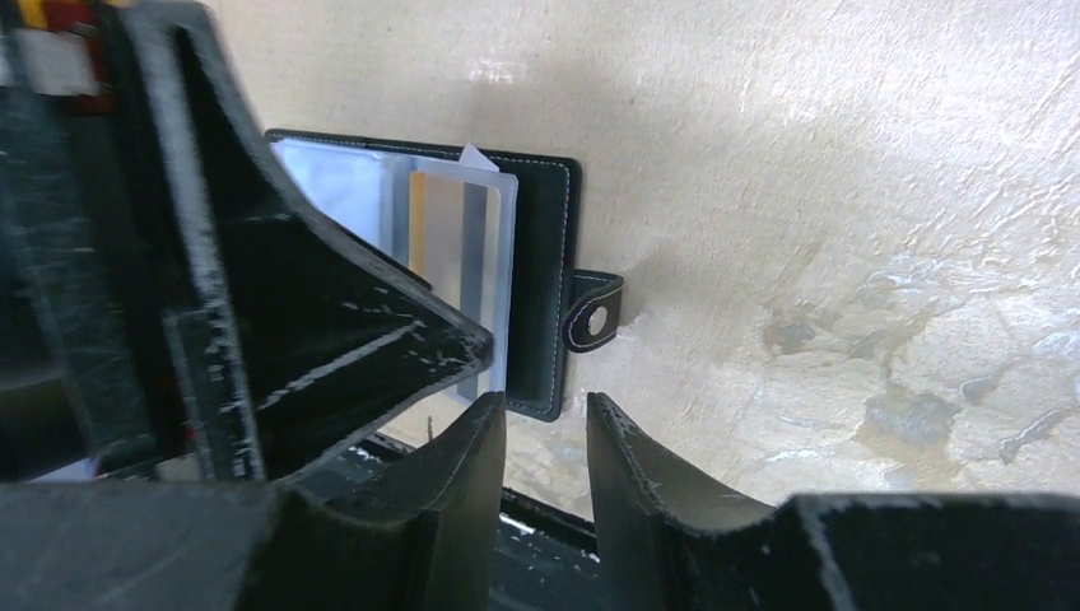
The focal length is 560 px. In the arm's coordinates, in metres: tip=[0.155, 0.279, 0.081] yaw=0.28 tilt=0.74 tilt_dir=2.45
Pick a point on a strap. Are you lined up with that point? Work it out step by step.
Strap: at (590, 318)
Spot straight below the gripper: (629, 345)
Error right in the picture ≈ -0.007 m
Error up in the picture ≈ 0.015 m
Picture right, in the arm's axes = (cos(yaw), sin(yaw)) = (cos(0.28), sin(0.28)) = (0.961, 0.276)
Picture up, in the arm's axes = (-sin(yaw), cos(yaw)) = (-0.276, 0.961)
Move = error right × picture right + error up × picture up = -0.007 × (0.961, 0.276) + 0.015 × (-0.276, 0.961) = (-0.011, 0.012) m
Goal = tip + move = (0.155, 0.279) + (-0.011, 0.012) = (0.144, 0.291) m
Length of the move = √((-0.011)² + 0.012²) = 0.016 m
Lined up (within 0.02 m)? 0.016 < 0.02, so yes
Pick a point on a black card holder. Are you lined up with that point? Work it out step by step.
Black card holder: at (553, 283)
Spot straight below the gripper: (629, 345)
Error right in the picture ≈ -0.029 m
Error up in the picture ≈ 0.024 m
Picture right, in the arm's axes = (cos(yaw), sin(yaw)) = (cos(0.28), sin(0.28)) = (0.961, 0.276)
Picture up, in the arm's axes = (-sin(yaw), cos(yaw)) = (-0.276, 0.961)
Move = error right × picture right + error up × picture up = -0.029 × (0.961, 0.276) + 0.024 × (-0.276, 0.961) = (-0.034, 0.015) m
Goal = tip + move = (0.155, 0.279) + (-0.034, 0.015) = (0.121, 0.294) m
Length of the move = √((-0.034)² + 0.015²) = 0.037 m
Lined up (within 0.02 m)? 0.037 ≥ 0.02, so no
